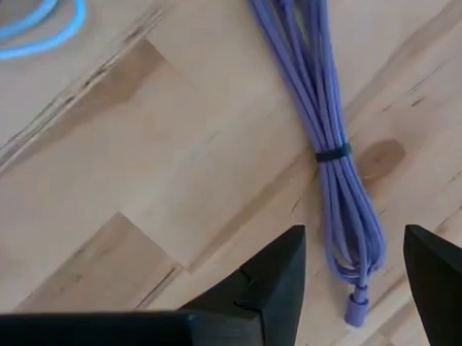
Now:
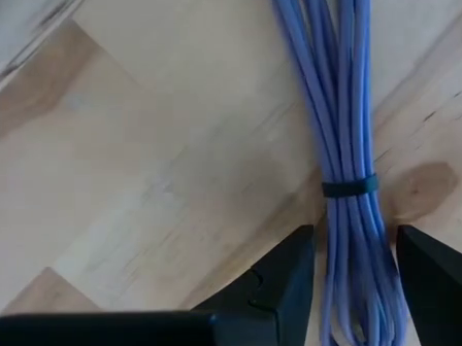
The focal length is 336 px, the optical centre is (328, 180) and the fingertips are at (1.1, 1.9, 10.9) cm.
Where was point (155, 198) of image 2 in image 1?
[197, 162]
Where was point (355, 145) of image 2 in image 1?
[336, 127]
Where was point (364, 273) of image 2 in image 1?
[352, 214]
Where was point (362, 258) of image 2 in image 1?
[349, 204]
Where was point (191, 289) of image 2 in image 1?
[220, 229]
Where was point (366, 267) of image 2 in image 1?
[353, 209]
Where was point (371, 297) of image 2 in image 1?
[359, 230]
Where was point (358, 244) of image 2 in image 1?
[345, 194]
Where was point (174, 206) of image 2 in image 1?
[209, 170]
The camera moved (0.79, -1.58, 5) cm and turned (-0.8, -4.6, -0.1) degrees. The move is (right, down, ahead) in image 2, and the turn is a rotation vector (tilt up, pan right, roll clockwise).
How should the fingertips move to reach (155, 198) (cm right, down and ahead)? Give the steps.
Same point in image 1: (197, 162)
Lens distortion: small
Without the rotation = (197, 162) rotated by (0.8, 4.6, 0.1) degrees = (227, 158)
Parallax in x = 227 - 155 = 72 px
Pixels from centre = 227 - 328 = -101 px
Depth = (focal length * move right - pixels from centre * move ahead) / parallax = (336 * 0.79 - (-101) * 5) / 72 = (265.44 - (-505)) / 72 = 770.44 / 72 = 10.7 cm
Right of the camera = (x - centre x) * depth / focal length = (155 - 328) * 10.7 / 336 = -5.5 cm
Down from the camera = (y - centre y) * depth / focal length = (198 - 180) * 10.7 / 336 = 0.6 cm
Offset = (right, down, depth) - fingertips = (-5.5, 0.6, 10.7) - (1.1, 1.9, 10.9) = (-6.6, -1.3, -0.2) cm
Is that point where the fingertips would close? no
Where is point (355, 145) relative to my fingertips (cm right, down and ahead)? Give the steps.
Same point in image 1: (336, 127)
Lens distortion: small
Without the rotation = (336, 127) rotated by (0.8, 4.6, 0.1) degrees = (363, 122)
Parallax in y = 122 - 145 = -23 px
Pixels from centre = 122 - 180 = -58 px
Depth = (focal length * move down - pixels from centre * move ahead) / parallax = (336 * (-1.58) - (-58) * 5) / (-23) = (-530.88 - (-290)) / (-23) = -240.88 / (-23) = 10.5 cm
Right of the camera = (x - centre x) * depth / focal length = (355 - 328) * 10.5 / 336 = 0.8 cm
Down from the camera = (y - centre y) * depth / focal length = (145 - 180) * 10.5 / 336 = -1.1 cm
Offset = (right, down, depth) - fingertips = (0.8, -1.1, 10.5) - (1.1, 1.9, 10.9) = (-0.3, -3.0, -0.4) cm
Is that point where the fingertips would close? no
